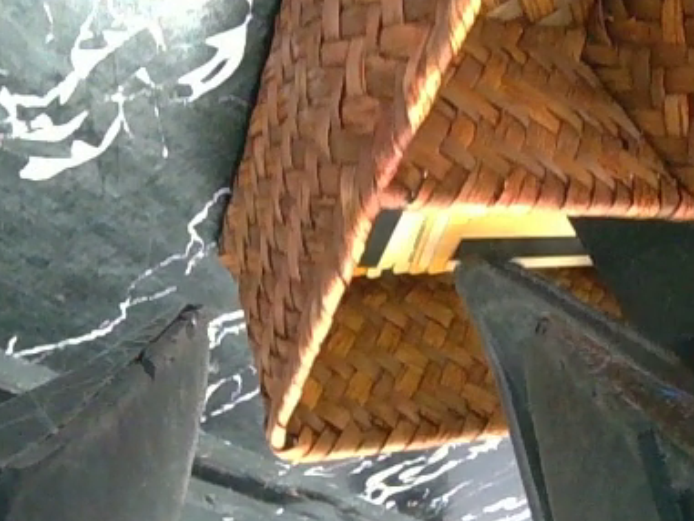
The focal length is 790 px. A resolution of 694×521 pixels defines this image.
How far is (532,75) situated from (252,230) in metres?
0.091

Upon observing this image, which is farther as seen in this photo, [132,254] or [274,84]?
[132,254]

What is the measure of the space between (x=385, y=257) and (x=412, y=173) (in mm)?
117

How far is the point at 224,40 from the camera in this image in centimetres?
21.2

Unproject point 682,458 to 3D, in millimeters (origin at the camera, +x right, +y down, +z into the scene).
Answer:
(34, 20, 78)

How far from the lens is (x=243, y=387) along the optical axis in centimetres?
35.0

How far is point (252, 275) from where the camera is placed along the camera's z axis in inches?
9.29

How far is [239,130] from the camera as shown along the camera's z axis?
238mm

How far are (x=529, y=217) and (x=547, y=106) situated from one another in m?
0.084

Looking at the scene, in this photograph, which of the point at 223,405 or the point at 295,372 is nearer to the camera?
the point at 295,372

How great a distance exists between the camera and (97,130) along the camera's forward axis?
22.4 centimetres

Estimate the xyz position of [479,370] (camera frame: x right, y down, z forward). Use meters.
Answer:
(0.046, 0.038, 0.271)

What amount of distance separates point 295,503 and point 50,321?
0.235 m

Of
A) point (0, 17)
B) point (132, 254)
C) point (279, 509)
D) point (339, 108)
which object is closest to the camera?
point (339, 108)

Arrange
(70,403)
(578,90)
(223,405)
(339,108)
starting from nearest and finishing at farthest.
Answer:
(70,403)
(339,108)
(578,90)
(223,405)

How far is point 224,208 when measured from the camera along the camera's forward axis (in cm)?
26.2

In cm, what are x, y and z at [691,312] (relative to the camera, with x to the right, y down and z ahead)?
(10.6, 1.6, 23.8)

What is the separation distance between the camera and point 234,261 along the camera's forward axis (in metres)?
0.255

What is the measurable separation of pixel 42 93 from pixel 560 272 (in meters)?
0.201

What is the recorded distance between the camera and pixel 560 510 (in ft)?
0.403

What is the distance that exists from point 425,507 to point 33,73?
408mm

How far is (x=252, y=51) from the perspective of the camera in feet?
0.711
